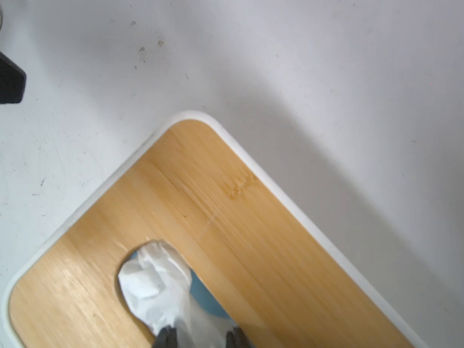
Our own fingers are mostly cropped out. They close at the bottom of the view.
On the wrist cam picture, the wooden lid @ (243, 223) is away from where the fingers aim, vertically, by 3.7 cm up.
Depth aside, aligning with the tissue paper @ (156, 281) needs a move of 1.5 cm left and 1.9 cm up.
In the photo, the wooden lid @ (243, 223) is found to the right of the gripper.
